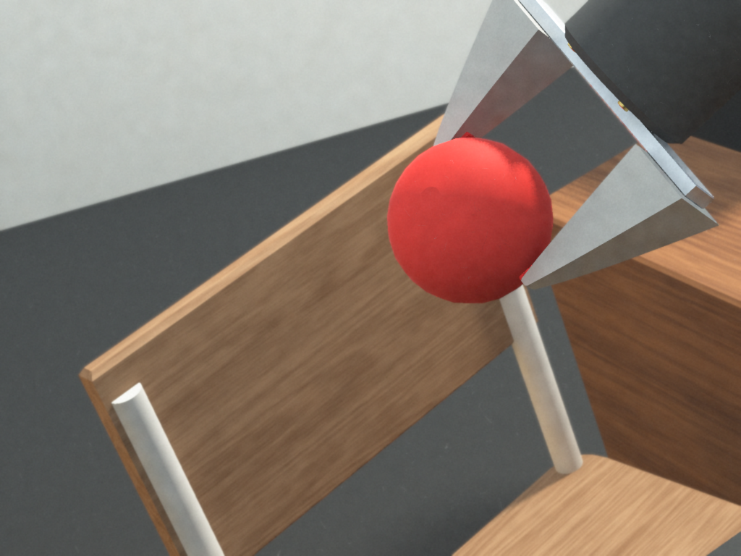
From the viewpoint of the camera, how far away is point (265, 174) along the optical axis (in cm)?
366.2

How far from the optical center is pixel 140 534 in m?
2.614

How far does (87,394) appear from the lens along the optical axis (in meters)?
3.068

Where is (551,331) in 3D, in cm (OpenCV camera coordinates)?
(29.9, 8.9, 271.7)

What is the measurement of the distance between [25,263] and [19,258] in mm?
46

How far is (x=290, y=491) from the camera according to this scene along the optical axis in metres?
1.405

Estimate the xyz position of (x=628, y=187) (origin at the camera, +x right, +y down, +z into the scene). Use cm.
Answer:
(9.1, -3.2, 58.3)

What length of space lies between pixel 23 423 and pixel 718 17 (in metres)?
2.623

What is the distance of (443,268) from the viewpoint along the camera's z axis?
60.6cm

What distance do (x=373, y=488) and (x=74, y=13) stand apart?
156.9cm

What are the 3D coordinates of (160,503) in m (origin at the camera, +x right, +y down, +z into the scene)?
(-0.169, 0.181, 1.322)

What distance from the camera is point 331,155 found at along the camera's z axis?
3.634 meters

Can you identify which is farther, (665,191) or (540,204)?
(540,204)

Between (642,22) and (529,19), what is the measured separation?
0.058 metres

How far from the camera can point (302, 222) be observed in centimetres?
136.6

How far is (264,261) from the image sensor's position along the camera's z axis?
4.407 ft

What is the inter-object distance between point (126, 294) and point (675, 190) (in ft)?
9.433

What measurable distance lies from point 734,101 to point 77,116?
222.7cm

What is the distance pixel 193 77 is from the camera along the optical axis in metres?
3.674
